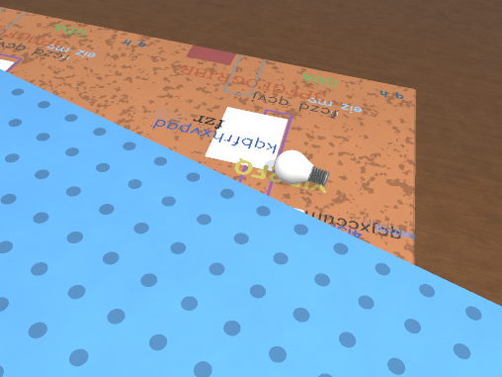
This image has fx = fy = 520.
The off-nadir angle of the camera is 45°.
